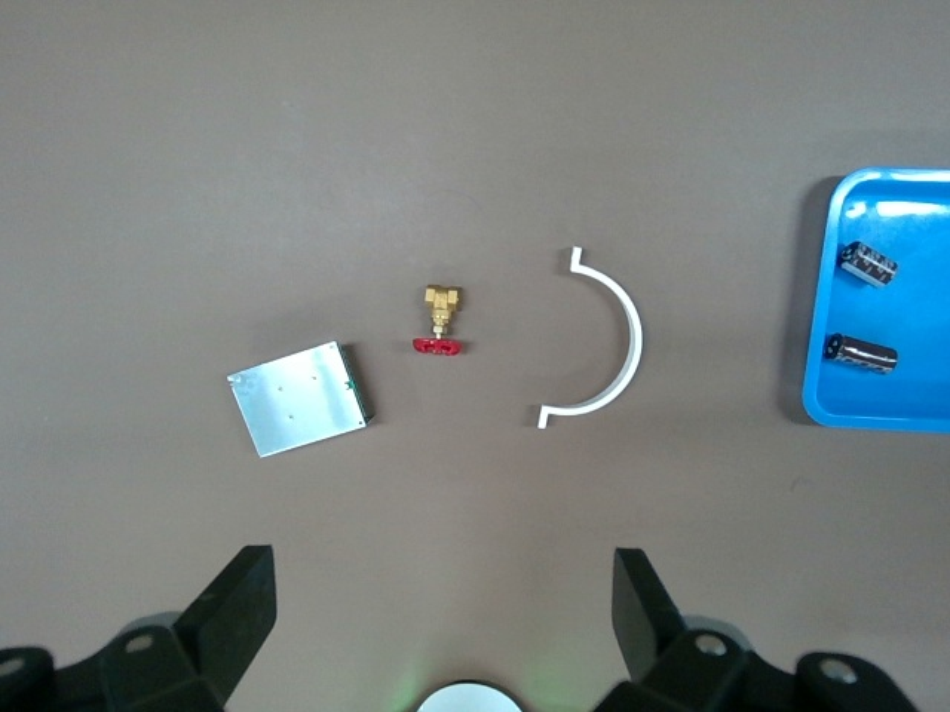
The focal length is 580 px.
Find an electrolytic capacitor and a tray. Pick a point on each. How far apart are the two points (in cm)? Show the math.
Electrolytic capacitor: pixel (846, 349), depth ≈ 58.7 cm
Tray: pixel (892, 208), depth ≈ 58.5 cm
Gap in the image plane ≈ 15.2 cm
Depth gap = 58.7 - 58.5 = 0.2 cm
Distance = sqrt(gap in the image plane^2 + depth gap^2) = sqrt(15.2^2 + 0.2^2) = 15.2 cm
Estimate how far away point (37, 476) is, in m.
0.698
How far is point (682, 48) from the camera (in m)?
0.573
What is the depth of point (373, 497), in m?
0.679
